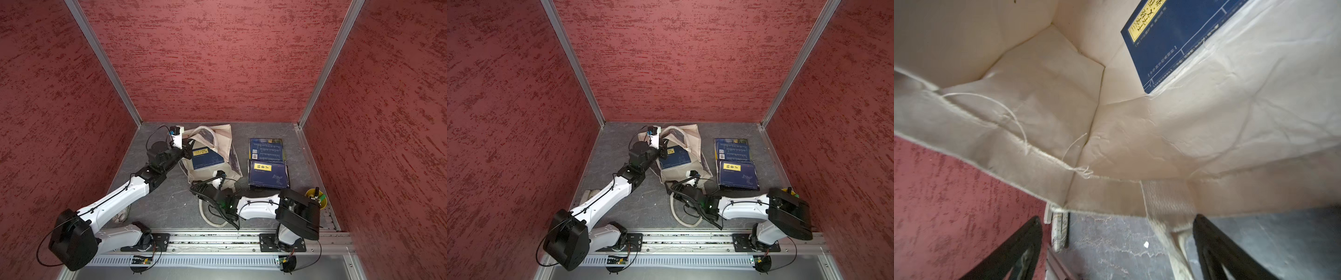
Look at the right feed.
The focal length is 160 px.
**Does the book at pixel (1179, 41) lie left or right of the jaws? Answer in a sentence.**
To reach the book at pixel (1179, 41), the hand has to go right.

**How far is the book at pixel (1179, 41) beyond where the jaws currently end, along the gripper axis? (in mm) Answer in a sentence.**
Depth-wise, along the approach, the book at pixel (1179, 41) lies in front of the fingers by 152mm.

